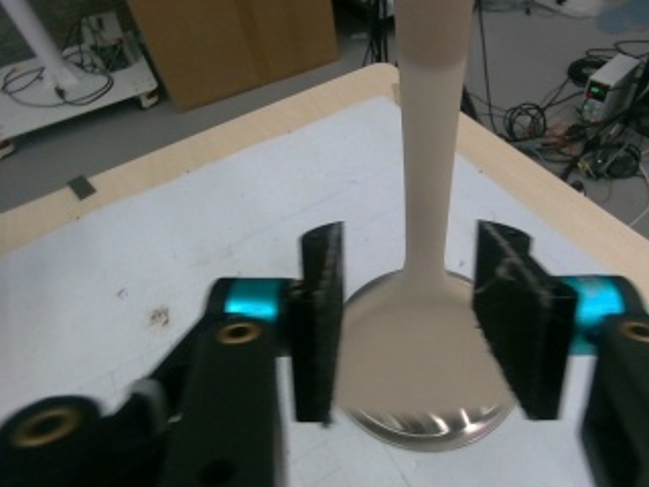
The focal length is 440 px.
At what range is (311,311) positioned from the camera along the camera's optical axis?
3.11 inches

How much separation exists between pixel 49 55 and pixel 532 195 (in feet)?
7.014

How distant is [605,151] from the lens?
53.00 inches

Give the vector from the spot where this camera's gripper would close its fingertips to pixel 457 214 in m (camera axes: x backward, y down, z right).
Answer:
(-0.304, -0.035, 0.109)

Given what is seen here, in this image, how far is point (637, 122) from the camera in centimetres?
138.4

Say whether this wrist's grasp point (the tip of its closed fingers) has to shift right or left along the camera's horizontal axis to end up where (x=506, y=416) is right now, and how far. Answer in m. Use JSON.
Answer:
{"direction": "right", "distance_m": 0.099}

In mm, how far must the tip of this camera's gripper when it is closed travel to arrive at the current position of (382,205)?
331

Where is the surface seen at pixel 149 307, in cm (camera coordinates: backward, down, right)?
(-40.1, 5.6, -15.2)

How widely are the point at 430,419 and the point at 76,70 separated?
227.7cm

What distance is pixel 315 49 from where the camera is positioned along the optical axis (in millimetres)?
1964

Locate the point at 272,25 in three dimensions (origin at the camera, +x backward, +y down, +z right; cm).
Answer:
(-182.7, -89.6, -20.8)

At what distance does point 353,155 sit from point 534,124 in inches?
51.21

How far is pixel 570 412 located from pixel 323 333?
0.912ft

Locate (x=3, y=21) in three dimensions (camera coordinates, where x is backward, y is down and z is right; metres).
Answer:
(-2.174, -1.029, -1.478)

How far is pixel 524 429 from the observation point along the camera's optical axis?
0.919 feet

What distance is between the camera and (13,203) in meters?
1.663

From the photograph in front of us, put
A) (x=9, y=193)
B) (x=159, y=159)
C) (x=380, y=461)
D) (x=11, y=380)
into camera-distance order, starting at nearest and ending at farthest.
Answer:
1. (x=380, y=461)
2. (x=11, y=380)
3. (x=159, y=159)
4. (x=9, y=193)

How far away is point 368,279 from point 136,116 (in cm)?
186.4

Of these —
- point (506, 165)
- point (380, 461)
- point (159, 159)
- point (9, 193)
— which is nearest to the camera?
point (380, 461)

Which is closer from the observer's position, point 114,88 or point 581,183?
point 581,183

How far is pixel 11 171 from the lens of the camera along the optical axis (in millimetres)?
1807

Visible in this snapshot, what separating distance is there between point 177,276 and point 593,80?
151.2cm

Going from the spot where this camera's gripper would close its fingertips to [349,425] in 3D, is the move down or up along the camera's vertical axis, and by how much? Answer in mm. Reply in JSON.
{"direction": "down", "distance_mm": 119}

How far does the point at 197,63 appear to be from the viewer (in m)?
1.828

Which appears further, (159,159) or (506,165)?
(159,159)

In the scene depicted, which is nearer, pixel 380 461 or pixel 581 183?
pixel 380 461

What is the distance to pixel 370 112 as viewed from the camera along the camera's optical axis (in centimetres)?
54.8
